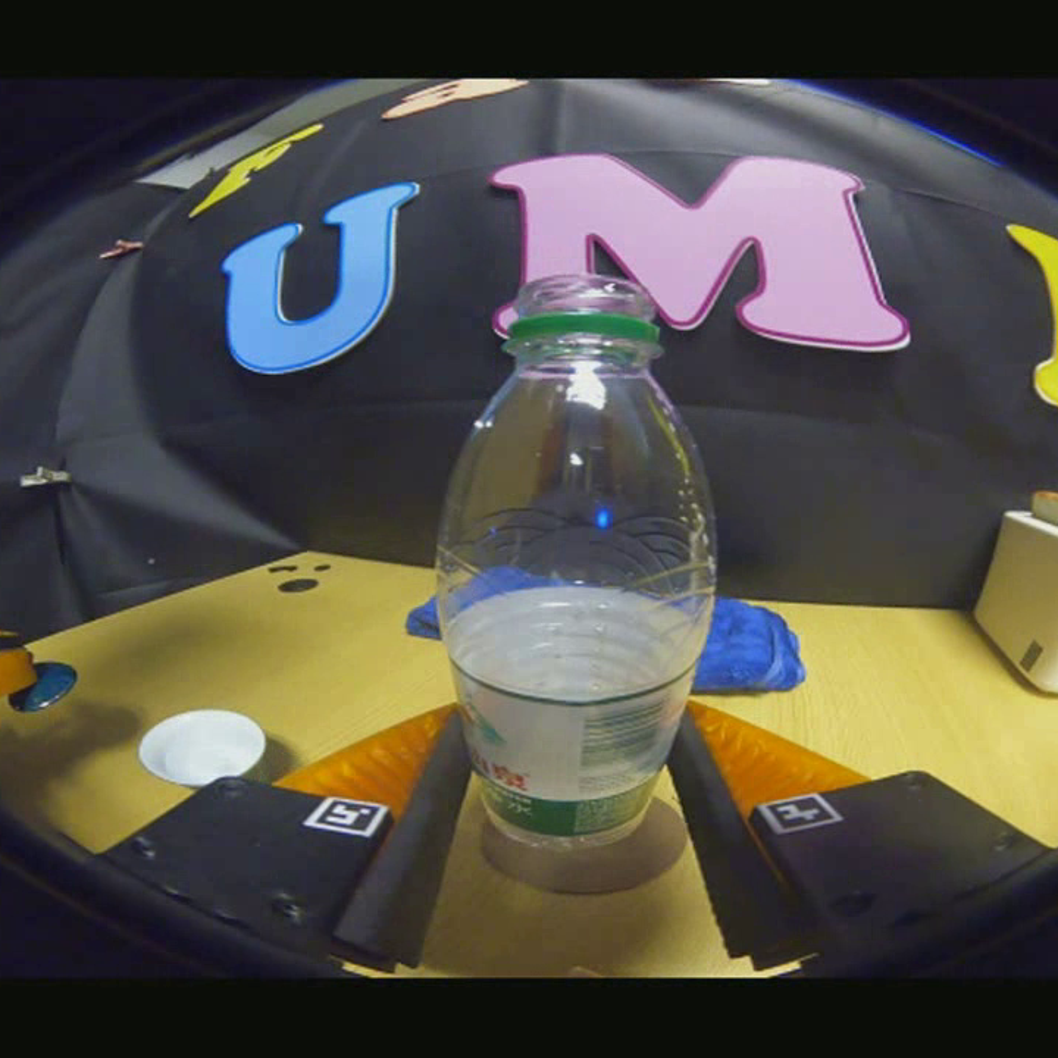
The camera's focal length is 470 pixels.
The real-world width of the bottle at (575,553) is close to 2.4 inches.
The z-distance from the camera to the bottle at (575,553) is 3.5 inches.
